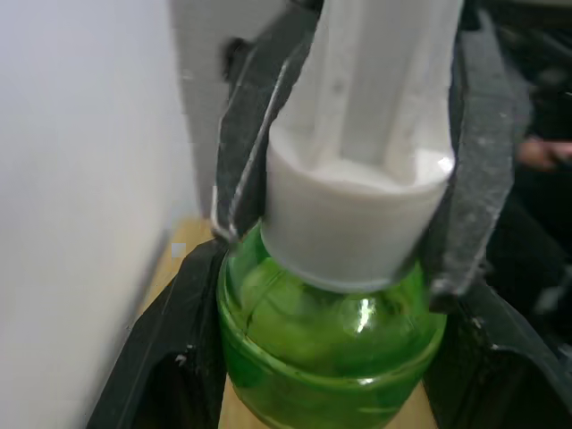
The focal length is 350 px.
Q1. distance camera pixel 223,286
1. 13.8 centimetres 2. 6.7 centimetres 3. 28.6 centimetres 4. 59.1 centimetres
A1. 2.

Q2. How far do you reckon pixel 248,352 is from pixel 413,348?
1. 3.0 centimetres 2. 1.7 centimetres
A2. 1.

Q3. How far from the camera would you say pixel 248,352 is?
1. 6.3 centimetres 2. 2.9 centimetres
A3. 1.

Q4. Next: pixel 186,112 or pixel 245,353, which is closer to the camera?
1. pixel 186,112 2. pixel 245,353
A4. 2.

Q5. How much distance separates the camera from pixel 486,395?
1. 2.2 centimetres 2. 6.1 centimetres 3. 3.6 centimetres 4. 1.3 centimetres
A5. 2.

